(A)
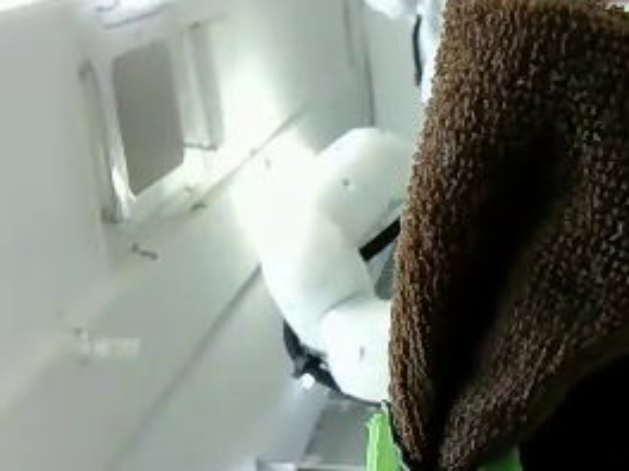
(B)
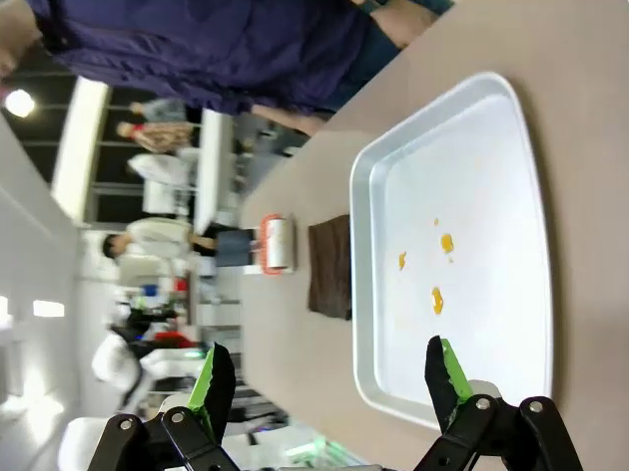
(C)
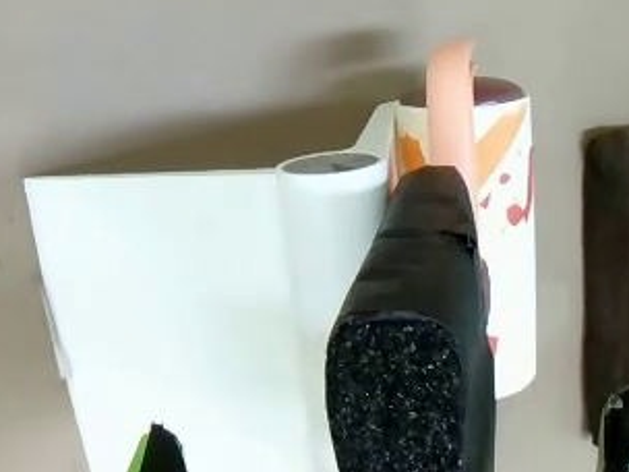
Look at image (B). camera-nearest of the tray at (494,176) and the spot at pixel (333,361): The tray at (494,176)
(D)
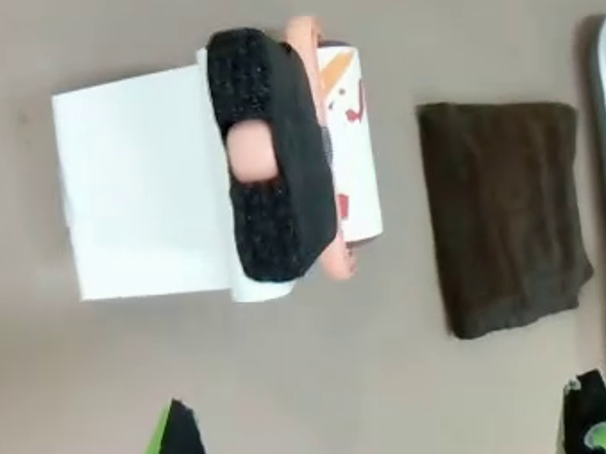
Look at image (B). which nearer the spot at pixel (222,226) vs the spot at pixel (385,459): The spot at pixel (385,459)
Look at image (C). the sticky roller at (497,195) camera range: 0.22 m
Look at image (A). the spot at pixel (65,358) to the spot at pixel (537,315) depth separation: 2.39 m
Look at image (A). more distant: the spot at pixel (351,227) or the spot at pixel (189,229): The spot at pixel (189,229)
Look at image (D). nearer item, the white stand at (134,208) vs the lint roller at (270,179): The lint roller
